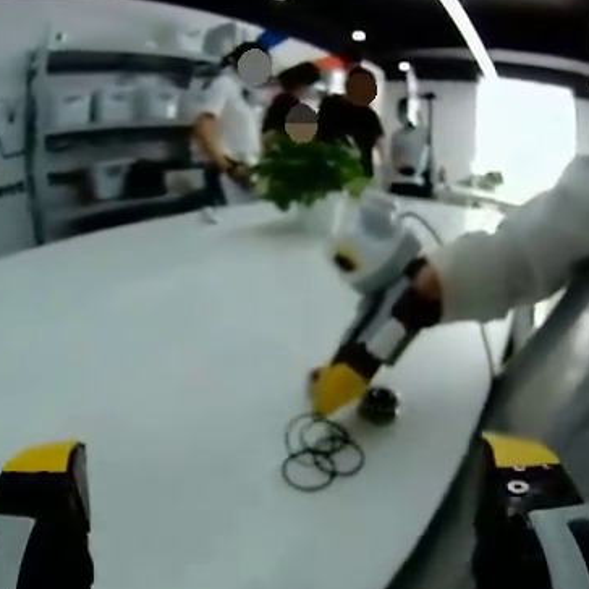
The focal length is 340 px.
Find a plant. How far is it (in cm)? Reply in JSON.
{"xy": [296, 172], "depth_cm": 91.4}
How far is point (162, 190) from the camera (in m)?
2.39
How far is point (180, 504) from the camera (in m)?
0.22
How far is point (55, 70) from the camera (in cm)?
174.3
